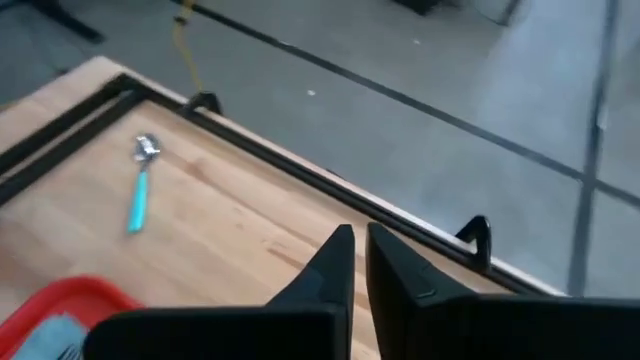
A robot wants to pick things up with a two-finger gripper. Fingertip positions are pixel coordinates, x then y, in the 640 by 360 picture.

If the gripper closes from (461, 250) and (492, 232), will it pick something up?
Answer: Yes

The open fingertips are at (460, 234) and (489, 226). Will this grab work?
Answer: Yes

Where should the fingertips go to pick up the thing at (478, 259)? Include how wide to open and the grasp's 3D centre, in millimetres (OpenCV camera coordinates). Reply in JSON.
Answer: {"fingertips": [[458, 255], [497, 254]], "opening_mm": 68, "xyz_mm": [247, 121, 527]}

